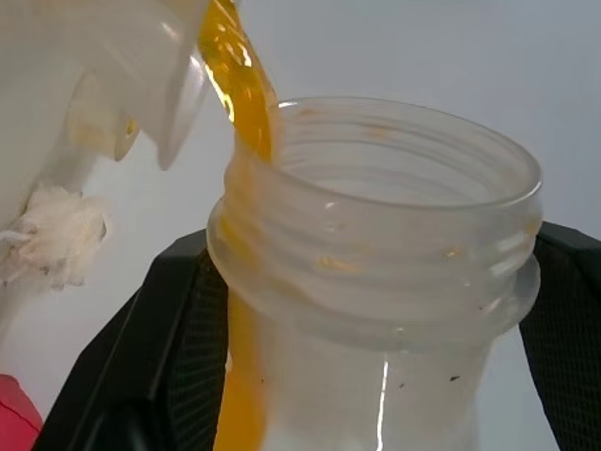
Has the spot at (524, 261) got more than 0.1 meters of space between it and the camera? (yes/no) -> no
